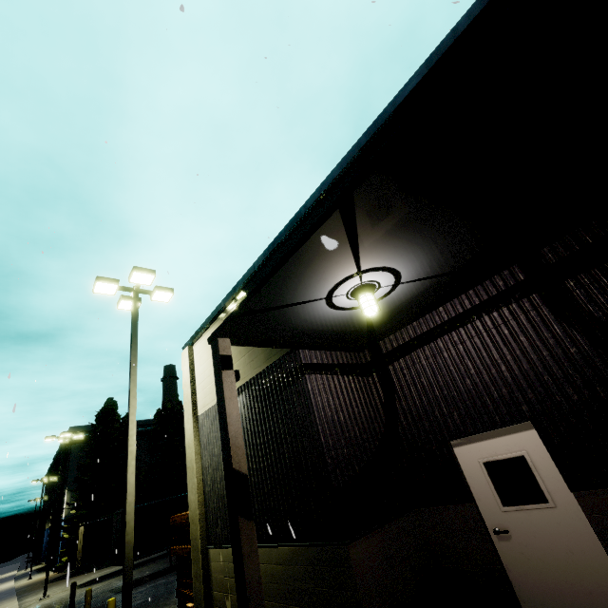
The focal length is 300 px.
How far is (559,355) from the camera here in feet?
15.5

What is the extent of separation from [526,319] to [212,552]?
366 inches

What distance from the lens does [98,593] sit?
54.8 feet

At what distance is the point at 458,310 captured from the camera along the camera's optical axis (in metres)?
5.98

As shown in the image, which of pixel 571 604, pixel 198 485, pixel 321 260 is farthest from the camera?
pixel 198 485

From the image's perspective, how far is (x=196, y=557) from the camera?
27.2 feet

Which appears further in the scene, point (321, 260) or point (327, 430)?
point (327, 430)

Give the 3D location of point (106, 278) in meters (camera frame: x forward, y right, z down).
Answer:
(9.99, -6.48, -0.83)

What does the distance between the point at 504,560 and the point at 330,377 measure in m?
4.09

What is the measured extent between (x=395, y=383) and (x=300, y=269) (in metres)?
4.22

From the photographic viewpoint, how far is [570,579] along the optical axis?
4363 millimetres

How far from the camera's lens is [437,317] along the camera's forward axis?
628cm

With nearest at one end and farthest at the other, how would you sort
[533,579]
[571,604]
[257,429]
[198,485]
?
[571,604], [533,579], [257,429], [198,485]

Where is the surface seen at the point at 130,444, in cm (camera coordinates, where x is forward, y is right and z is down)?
(830, -474, 383)

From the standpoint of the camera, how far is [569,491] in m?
4.50

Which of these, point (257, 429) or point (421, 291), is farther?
point (257, 429)

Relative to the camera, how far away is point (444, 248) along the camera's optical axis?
4297mm

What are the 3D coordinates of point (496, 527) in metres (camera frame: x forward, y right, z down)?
(5.11, 3.24, 3.76)

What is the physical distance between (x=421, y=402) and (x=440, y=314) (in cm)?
185

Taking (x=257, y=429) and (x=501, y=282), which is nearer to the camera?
(x=501, y=282)

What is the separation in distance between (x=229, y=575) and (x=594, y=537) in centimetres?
734

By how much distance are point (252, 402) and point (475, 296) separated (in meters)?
5.51

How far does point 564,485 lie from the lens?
4543 millimetres
